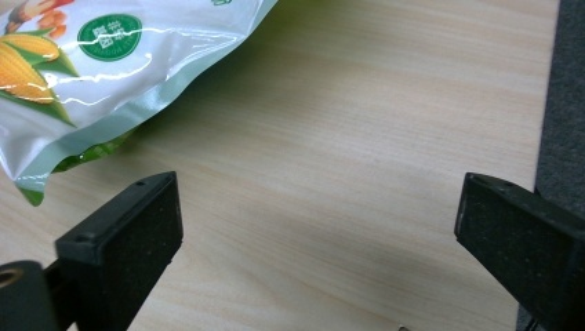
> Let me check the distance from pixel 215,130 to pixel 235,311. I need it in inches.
The distance is about 3.6 inches.
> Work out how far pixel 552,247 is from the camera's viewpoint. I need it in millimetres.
Pixel 552,247 sits about 63 millimetres away.
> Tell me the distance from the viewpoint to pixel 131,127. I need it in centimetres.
It's roughly 12.8 centimetres from the lens.
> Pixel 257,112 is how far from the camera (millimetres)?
About 164 millimetres from the camera.
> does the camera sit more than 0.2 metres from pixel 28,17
no
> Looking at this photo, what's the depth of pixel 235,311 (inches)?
Pixel 235,311 sits about 5.3 inches away.
